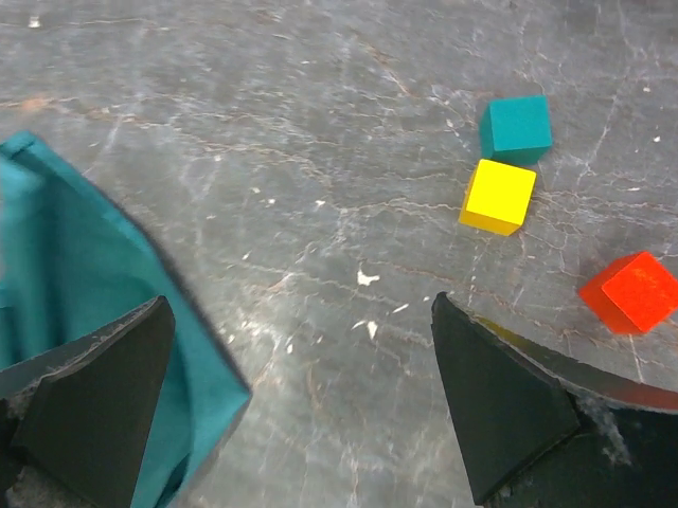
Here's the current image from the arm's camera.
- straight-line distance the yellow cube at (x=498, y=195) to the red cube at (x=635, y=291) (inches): 3
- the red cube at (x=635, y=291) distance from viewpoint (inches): 8
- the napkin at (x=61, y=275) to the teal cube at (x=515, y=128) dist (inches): 10
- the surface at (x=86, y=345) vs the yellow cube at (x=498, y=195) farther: yellow cube at (x=498, y=195)
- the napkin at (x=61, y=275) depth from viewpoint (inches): 10
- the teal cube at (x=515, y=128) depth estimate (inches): 8
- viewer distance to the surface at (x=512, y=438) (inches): 4
